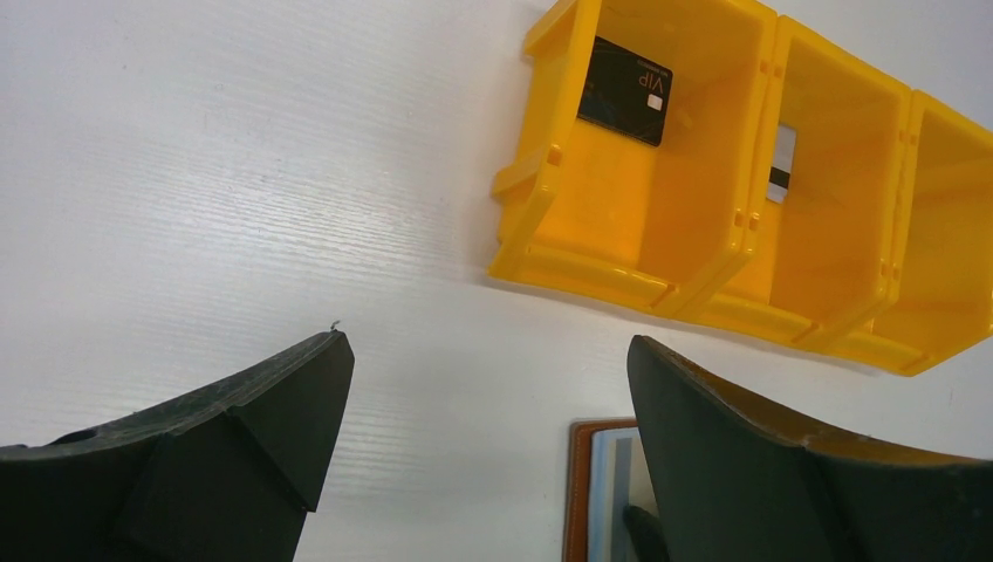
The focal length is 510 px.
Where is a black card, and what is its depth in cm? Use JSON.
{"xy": [629, 82], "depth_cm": 32.6}
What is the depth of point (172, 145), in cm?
24.2
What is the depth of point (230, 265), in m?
0.251
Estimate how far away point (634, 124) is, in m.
0.329
